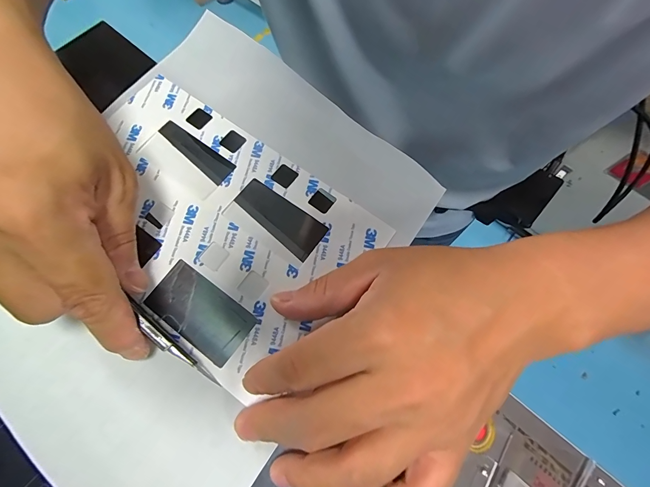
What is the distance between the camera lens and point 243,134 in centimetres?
22.6

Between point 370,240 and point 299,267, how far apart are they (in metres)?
0.045

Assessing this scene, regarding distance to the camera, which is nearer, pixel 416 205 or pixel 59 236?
pixel 59 236

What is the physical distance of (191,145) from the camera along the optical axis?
0.222 meters

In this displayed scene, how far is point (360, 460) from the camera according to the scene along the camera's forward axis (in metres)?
0.128

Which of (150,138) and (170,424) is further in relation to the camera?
(150,138)

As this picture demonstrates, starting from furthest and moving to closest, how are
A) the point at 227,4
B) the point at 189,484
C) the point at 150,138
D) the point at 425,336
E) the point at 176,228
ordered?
the point at 227,4, the point at 150,138, the point at 176,228, the point at 189,484, the point at 425,336

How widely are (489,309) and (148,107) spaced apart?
0.243m

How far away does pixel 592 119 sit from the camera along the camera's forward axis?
23.0 cm

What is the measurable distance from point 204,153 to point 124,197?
0.070 meters

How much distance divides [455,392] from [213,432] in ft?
0.388

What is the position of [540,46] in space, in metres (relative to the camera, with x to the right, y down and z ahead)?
(0.129, -0.119, 0.202)

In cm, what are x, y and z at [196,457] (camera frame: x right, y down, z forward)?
(-6.3, 10.4, 16.3)

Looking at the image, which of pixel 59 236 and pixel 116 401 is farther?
pixel 116 401

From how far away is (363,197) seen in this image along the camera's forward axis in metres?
0.216

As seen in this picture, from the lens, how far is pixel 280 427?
0.142 metres

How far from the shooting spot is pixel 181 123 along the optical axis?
0.227 metres

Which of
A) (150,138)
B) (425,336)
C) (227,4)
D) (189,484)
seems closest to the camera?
(425,336)

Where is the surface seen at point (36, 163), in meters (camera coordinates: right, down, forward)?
(-0.111, -0.031, 0.129)

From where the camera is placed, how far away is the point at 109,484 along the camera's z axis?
15.7 centimetres

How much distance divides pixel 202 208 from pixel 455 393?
0.168 metres

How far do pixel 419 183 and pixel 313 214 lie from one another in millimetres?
70

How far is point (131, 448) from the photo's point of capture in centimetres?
16.3
